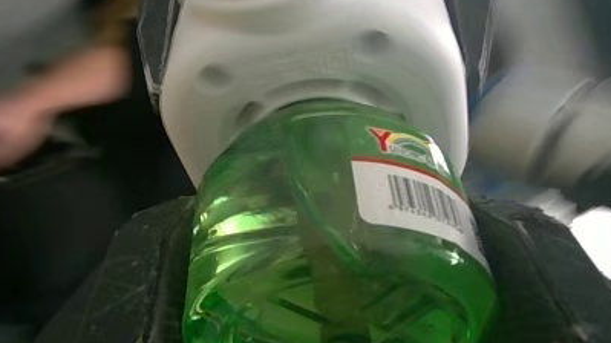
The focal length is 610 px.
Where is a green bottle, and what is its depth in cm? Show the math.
Position in the image: (342, 285)
Edges: (192, 254), (481, 254)
Size in pixels = 481 - 192 = 289 px
Physical size ~ 3.5 cm
Distance from the camera = focal length * physical size / size in pixels = 610 * 3.5 / 289 = 7.4 cm
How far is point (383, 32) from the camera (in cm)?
8.8
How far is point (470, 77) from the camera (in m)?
0.10
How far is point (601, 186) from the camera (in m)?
0.26
